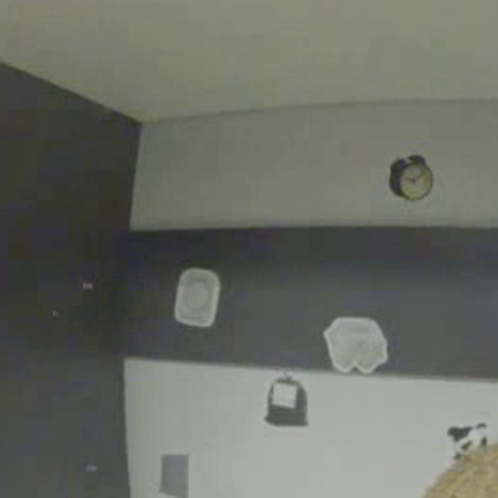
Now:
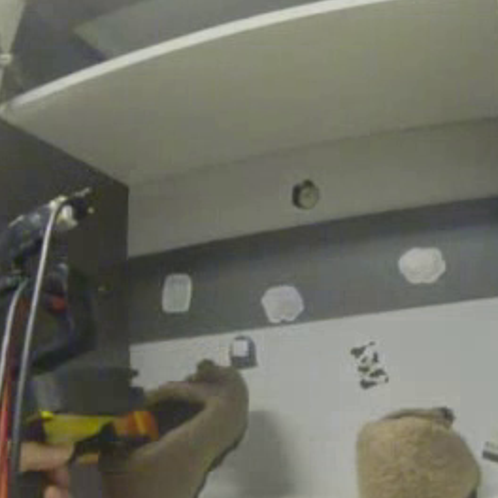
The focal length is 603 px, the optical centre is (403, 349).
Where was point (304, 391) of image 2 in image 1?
[371, 477]
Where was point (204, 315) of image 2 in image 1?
[234, 337]
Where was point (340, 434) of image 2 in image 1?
out of view
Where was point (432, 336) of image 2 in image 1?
out of view
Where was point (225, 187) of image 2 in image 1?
[287, 145]
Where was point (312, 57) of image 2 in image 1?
out of view
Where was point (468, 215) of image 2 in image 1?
out of view
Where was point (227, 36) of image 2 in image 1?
out of view
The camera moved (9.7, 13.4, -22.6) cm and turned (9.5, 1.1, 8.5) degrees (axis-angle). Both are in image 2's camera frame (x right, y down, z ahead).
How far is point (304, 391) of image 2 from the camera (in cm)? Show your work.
Same point in image 1: (371, 477)
Lens distortion: too large to triangulate
Depth by eye ≈ 65.8 cm
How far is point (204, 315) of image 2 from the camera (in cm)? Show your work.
Same point in image 1: (234, 337)
Lens distortion: too large to triangulate
Depth by eye ≈ 68.5 cm
